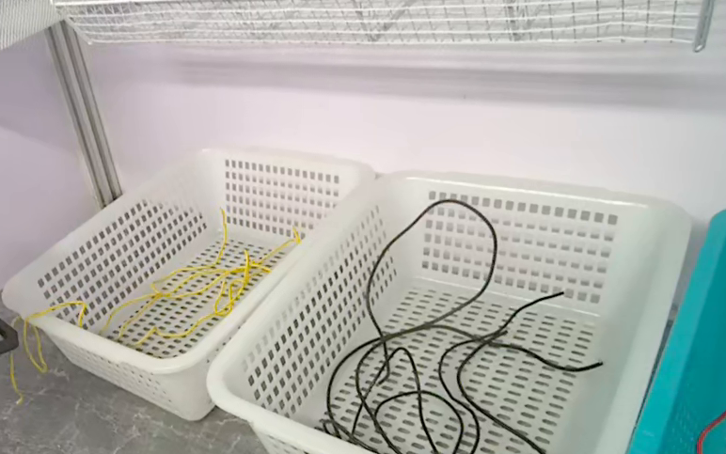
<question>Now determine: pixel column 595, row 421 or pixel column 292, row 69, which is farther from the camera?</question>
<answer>Pixel column 292, row 69.</answer>
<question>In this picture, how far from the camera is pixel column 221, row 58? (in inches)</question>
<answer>Approx. 31.4in.</answer>
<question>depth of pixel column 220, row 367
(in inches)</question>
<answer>Approx. 18.4in.</answer>
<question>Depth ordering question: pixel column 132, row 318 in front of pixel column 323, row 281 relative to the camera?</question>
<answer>No.</answer>
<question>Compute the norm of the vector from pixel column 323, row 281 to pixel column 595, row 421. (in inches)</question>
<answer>Approx. 9.3in.</answer>
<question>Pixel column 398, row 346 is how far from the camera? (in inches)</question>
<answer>Approx. 24.6in.</answer>
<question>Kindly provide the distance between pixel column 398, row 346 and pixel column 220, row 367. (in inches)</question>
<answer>Approx. 8.2in.</answer>
